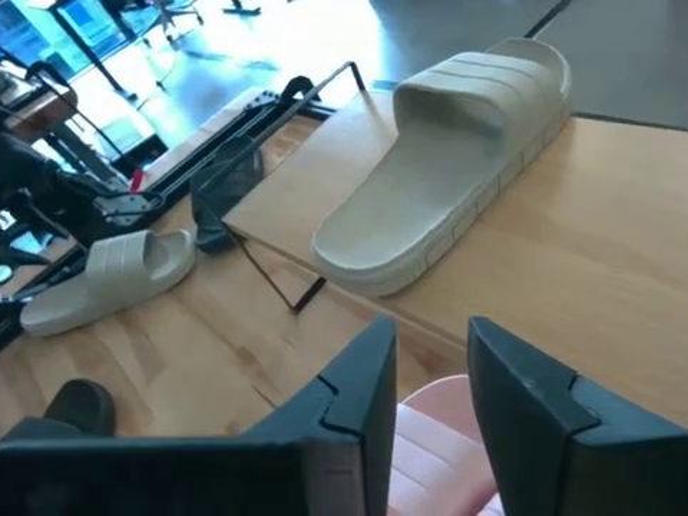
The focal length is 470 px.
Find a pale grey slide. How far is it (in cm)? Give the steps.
Pixel: (139, 263)
Edge pixels: (92, 245), (118, 309)
Size in pixels = sqrt((118 - 92)**2 + (309 - 245)**2) = 69 px
Actual size ~ 9.0 cm
Distance = focal length * actual size / size in pixels = 470 * 9.0 / 69 = 61.3 cm
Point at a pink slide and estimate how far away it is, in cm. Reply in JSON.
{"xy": [443, 482], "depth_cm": 29.9}
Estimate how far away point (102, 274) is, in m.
0.580
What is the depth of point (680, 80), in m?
1.888
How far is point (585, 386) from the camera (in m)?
0.073
